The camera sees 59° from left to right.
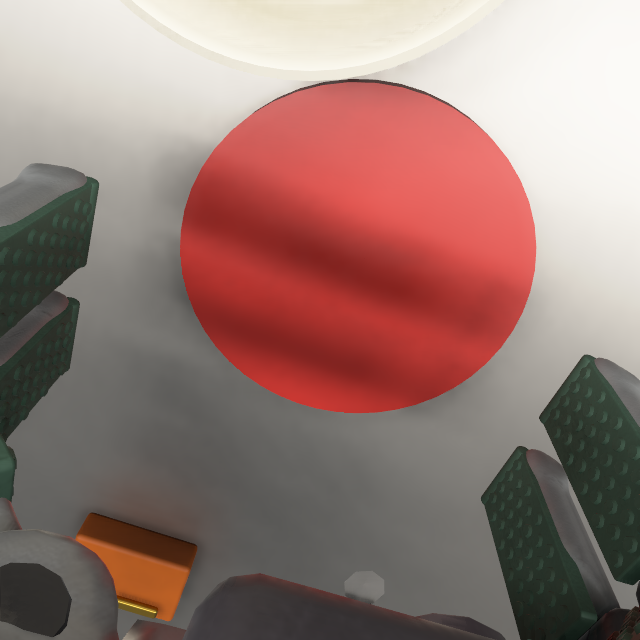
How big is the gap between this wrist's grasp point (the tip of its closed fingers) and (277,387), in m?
0.057

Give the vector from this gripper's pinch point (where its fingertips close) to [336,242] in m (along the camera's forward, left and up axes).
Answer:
(0.028, -0.006, 0.032)

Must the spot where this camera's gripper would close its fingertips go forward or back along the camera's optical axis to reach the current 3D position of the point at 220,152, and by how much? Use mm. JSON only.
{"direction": "forward", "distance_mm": 18}

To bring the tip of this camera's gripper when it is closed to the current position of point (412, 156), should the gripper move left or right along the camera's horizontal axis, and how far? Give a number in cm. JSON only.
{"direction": "right", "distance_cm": 2.5}

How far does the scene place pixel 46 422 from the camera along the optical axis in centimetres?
21.7

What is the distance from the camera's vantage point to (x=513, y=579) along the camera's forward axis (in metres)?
0.129

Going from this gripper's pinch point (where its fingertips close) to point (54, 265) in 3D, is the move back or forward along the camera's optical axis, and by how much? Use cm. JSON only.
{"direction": "back", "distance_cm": 2.8}

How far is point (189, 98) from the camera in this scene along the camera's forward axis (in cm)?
15.6

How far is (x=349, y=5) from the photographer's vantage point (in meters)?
0.125

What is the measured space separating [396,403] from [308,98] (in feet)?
0.325

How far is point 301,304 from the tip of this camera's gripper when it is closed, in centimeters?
4.1

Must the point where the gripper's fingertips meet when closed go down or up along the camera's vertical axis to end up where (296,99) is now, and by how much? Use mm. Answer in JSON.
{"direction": "up", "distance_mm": 66}

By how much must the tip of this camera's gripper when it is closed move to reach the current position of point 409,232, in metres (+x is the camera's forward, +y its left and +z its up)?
(0.024, -0.026, 0.034)

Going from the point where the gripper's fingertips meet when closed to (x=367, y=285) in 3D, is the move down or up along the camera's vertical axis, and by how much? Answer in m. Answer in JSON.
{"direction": "up", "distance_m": 0.020}

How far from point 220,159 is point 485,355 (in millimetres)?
98

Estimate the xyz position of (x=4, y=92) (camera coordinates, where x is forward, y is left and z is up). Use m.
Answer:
(0.160, 0.089, 0.064)

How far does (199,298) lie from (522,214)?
0.098 meters

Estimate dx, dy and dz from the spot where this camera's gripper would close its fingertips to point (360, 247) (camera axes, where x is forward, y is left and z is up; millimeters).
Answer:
(28, -13, 30)

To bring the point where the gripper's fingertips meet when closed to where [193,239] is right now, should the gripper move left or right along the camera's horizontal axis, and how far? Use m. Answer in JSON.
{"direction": "left", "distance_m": 0.036}

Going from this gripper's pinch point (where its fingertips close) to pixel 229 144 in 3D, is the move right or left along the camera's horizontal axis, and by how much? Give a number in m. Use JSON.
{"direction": "left", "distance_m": 0.024}
